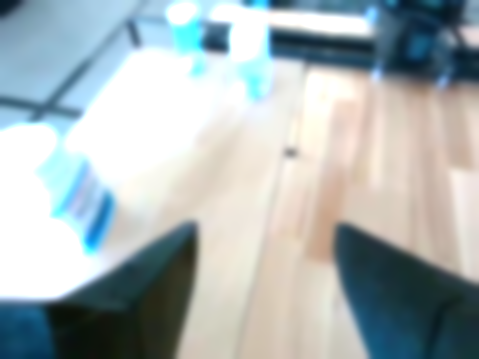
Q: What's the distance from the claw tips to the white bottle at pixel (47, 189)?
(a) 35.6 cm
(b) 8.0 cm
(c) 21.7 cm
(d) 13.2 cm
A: (d)
